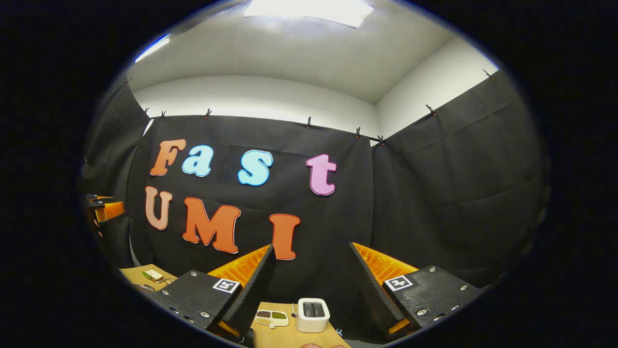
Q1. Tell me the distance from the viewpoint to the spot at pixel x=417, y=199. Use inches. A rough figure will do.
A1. 23 inches

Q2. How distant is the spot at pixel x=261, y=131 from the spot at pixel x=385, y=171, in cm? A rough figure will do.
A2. 78 centimeters

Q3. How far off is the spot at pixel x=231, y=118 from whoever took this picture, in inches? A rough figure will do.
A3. 33 inches

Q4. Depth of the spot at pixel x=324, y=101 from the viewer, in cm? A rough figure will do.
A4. 169 centimeters

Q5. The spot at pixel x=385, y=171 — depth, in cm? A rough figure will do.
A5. 82 centimeters

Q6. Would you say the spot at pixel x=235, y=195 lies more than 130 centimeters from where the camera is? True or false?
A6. False

